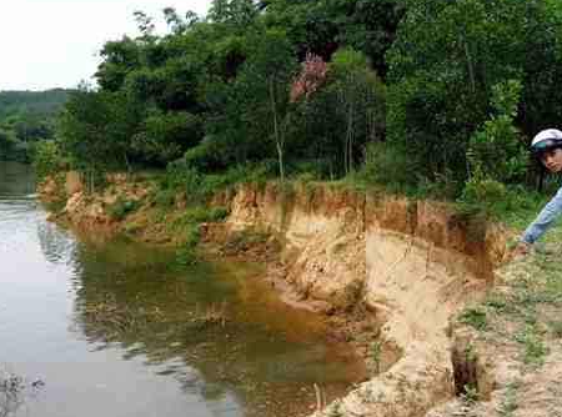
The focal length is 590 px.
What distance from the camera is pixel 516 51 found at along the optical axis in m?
15.2

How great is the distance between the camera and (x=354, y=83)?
2246 centimetres

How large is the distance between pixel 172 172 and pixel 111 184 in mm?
7334

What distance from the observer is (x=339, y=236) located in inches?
749

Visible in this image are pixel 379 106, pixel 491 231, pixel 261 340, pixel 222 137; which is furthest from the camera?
pixel 222 137

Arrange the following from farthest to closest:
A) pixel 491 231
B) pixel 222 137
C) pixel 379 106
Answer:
pixel 222 137 > pixel 379 106 > pixel 491 231

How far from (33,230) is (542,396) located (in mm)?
34717

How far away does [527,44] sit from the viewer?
50.3 feet

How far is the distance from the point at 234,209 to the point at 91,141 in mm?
13425

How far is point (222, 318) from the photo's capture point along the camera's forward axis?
56.2 ft

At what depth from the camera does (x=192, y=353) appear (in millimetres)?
14946

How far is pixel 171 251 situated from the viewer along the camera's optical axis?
27.2 m

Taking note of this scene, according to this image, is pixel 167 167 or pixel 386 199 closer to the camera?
pixel 386 199

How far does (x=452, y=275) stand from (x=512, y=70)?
5.24 m

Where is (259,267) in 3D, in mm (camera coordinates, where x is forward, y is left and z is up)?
(22769, 827, -2279)

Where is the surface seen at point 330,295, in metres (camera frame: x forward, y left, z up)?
(17.52, -1.47, -2.59)

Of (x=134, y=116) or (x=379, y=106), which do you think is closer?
(x=379, y=106)

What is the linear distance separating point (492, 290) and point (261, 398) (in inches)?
224

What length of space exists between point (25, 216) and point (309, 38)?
76.5 ft

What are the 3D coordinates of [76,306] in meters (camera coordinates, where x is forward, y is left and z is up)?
(19.72, 6.61, -3.19)

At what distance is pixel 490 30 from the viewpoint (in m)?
14.8

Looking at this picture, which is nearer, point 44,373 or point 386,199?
point 44,373

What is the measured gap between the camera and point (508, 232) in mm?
11721
